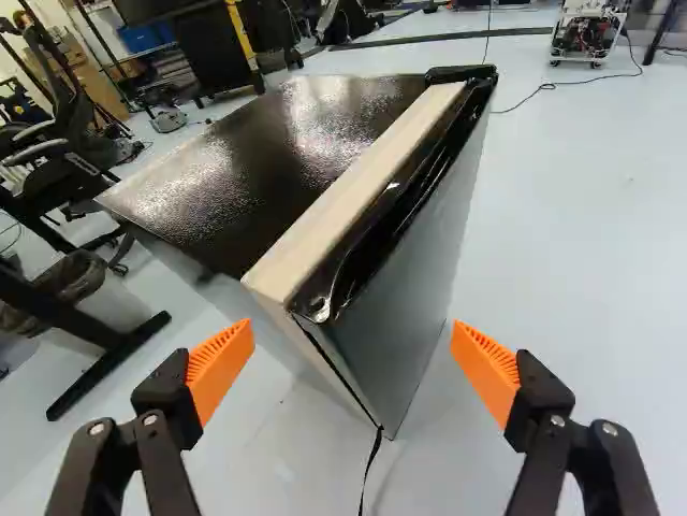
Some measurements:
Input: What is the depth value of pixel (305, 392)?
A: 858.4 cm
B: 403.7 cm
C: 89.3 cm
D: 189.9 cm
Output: C
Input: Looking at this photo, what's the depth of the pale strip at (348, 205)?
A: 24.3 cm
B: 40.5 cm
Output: A
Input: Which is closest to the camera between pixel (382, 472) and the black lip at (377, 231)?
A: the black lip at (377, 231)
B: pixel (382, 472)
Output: A
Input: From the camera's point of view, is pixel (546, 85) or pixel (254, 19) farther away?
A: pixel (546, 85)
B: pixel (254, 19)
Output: B
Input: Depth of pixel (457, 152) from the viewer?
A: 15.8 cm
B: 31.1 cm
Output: B
